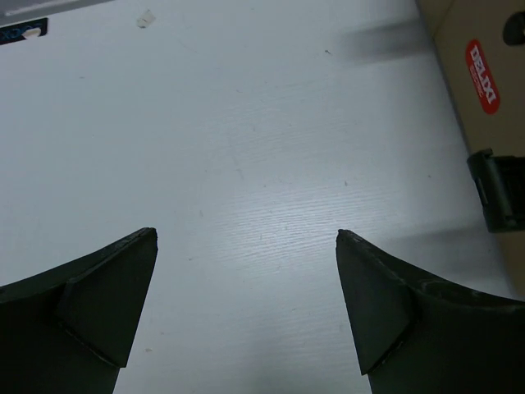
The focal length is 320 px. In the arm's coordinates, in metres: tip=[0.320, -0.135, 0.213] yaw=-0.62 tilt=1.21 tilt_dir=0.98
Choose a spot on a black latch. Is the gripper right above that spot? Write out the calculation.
Black latch: pixel (498, 176)
Spot straight below the gripper: (267, 276)
Offset right in the image ≈ 0.149 m
Offset up in the image ≈ 0.044 m
Image right, in the arm's axes = (cos(yaw), sin(yaw)) = (cos(-0.62), sin(-0.62)) = (0.814, -0.581)
Image up, in the arm's axes = (-sin(yaw), cos(yaw)) = (0.581, 0.814)
Move = offset right × image right + offset up × image up = 0.149 × (0.814, -0.581) + 0.044 × (0.581, 0.814) = (0.147, -0.051) m
New position = tip + move = (0.320, -0.135) + (0.147, -0.051) = (0.467, -0.186) m
Length of the move = √(0.147² + (-0.051)²) = 0.156 m
Lined up (within 0.02 m)? 0.156 ≥ 0.02, so no
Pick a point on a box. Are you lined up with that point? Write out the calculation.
Box: pixel (481, 61)
Spot straight below the gripper: (267, 276)
Offset right in the image ≈ 0.203 m
Offset up in the image ≈ 0.180 m
Image right, in the arm's axes = (cos(yaw), sin(yaw)) = (cos(-0.62), sin(-0.62)) = (0.814, -0.581)
Image up, in the arm's axes = (-sin(yaw), cos(yaw)) = (0.581, 0.814)
Move = offset right × image right + offset up × image up = 0.203 × (0.814, -0.581) + 0.180 × (0.581, 0.814) = (0.270, 0.029) m
New position = tip + move = (0.320, -0.135) + (0.270, 0.029) = (0.590, -0.106) m
Length of the move = √(0.270² + 0.029²) = 0.272 m
Lined up (within 0.02 m)? 0.272 ≥ 0.02, so no
